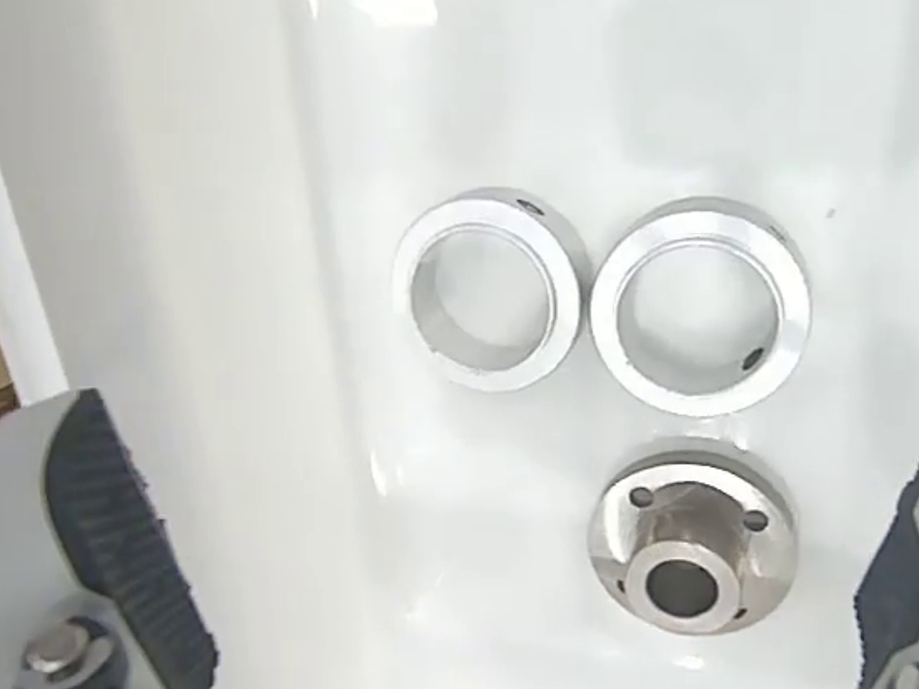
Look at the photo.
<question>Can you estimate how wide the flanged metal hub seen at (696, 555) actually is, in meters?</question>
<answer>Roughly 0.057 m</answer>
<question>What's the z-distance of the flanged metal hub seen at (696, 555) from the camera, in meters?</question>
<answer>Roughly 0.197 m</answer>
